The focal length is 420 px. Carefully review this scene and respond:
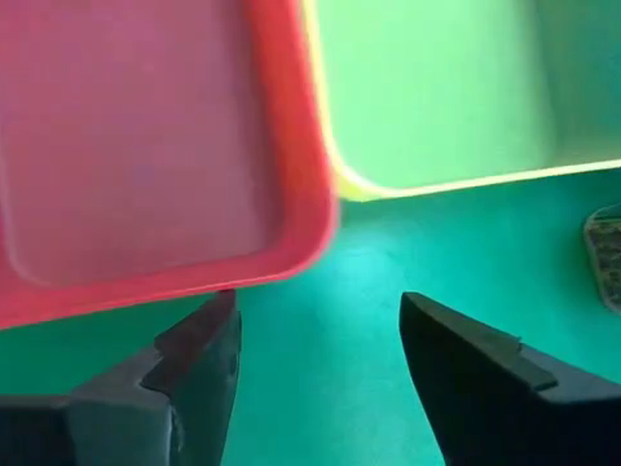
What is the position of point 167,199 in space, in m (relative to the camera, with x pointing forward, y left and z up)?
(0.160, 0.056, 0.013)

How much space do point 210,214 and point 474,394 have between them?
0.12 m

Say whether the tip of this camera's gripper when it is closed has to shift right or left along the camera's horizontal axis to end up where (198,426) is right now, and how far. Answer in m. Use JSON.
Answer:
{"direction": "left", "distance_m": 0.024}

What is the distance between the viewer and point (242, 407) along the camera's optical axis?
0.540 ft

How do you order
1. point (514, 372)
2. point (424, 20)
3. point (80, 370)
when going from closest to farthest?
point (514, 372) → point (80, 370) → point (424, 20)

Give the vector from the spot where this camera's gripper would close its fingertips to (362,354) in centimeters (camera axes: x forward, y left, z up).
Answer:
(6.3, -1.7, -3.0)

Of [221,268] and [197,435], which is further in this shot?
[221,268]

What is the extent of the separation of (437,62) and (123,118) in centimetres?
13.1

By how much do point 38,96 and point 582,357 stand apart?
24.7 cm

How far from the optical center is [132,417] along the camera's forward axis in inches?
1.92

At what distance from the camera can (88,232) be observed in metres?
0.15

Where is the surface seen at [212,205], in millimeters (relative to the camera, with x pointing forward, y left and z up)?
(162, 38, 11)

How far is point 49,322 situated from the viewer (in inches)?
6.10

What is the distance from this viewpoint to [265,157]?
16.5 centimetres

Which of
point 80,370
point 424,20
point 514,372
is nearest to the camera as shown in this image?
point 514,372

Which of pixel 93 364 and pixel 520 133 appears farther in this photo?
pixel 520 133

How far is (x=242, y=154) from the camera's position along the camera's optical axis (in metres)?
0.17

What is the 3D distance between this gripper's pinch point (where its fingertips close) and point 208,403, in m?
0.04

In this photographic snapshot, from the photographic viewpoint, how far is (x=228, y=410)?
9.3 centimetres

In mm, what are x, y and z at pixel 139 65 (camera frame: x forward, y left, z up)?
(163, 68, 67)

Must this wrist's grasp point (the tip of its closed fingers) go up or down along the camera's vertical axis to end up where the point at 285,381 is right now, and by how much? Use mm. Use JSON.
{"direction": "down", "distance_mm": 40}

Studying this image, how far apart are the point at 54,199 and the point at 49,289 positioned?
0.03m

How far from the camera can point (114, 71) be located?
0.16m

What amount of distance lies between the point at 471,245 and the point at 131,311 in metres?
0.14

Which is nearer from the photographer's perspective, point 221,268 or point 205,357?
point 205,357

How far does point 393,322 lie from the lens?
6.88 inches

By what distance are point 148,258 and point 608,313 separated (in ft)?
0.64
